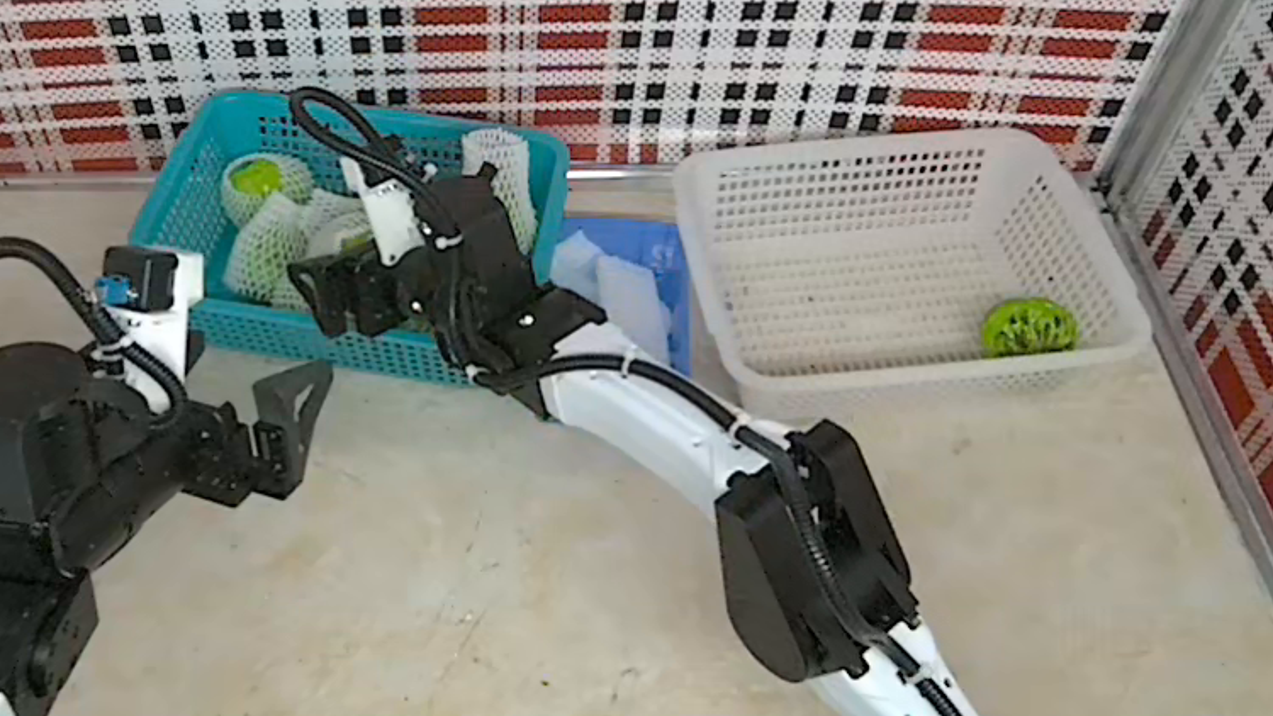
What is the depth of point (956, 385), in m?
0.999
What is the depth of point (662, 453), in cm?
74.3
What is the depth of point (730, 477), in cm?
69.9
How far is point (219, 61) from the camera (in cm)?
118.4
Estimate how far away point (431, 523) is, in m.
0.999
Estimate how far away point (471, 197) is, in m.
0.854
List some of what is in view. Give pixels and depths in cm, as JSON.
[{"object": "blue plastic tray", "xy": [645, 241], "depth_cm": 113.5}, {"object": "green custard apple", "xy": [1014, 326], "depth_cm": 103.1}, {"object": "stack of white foam nets", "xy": [623, 290], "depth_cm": 109.9}, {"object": "white plastic basket", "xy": [871, 267], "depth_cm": 115.0}, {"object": "teal plastic basket", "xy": [192, 141], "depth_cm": 113.8}]
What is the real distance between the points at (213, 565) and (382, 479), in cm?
15.2
